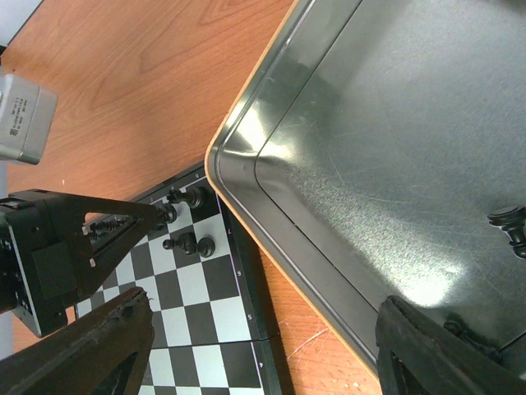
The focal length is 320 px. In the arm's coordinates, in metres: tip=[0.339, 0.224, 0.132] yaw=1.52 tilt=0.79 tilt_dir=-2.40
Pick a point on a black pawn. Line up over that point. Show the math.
Black pawn: pixel (194, 195)
Where the gripper would land: (385, 255)
Error right in the picture ≈ -0.138 m
Error up in the picture ≈ 0.039 m
Picture right, in the arm's axes = (cos(yaw), sin(yaw)) = (cos(1.52), sin(1.52)) = (0.051, 0.999)
Picture up, in the arm's axes = (-sin(yaw), cos(yaw)) = (-0.999, 0.051)
Move = error right · picture right + error up · picture up = -0.138 · (0.051, 0.999) + 0.039 · (-0.999, 0.051) = (-0.046, -0.136) m
New position = tip + move = (0.339, 0.224) + (-0.046, -0.136) = (0.293, 0.088) m
Length of the move = √((-0.046)² + (-0.136)²) = 0.144 m
Already lined up (within 0.02 m)? 0.144 ≥ 0.02, so no
